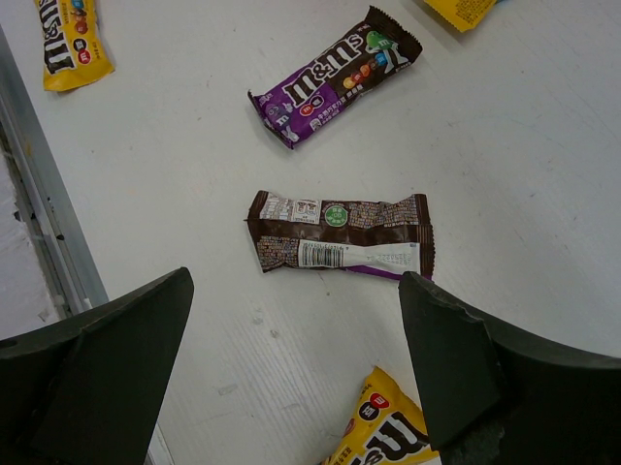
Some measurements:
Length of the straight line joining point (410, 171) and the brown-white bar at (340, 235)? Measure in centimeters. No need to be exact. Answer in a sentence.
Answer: From point (410, 171) to the brown-white bar at (340, 235) it is 7 cm.
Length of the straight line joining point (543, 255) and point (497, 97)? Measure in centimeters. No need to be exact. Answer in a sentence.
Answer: From point (543, 255) to point (497, 97) it is 12 cm.
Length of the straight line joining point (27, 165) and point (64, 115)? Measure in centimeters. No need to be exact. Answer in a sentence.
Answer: From point (27, 165) to point (64, 115) it is 6 cm.
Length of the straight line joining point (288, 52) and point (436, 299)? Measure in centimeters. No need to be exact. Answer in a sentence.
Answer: From point (288, 52) to point (436, 299) it is 28 cm.
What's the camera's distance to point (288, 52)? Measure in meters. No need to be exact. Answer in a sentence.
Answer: Looking through the camera, point (288, 52) is about 0.32 m away.
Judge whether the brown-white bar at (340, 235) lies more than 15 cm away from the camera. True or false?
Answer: True.
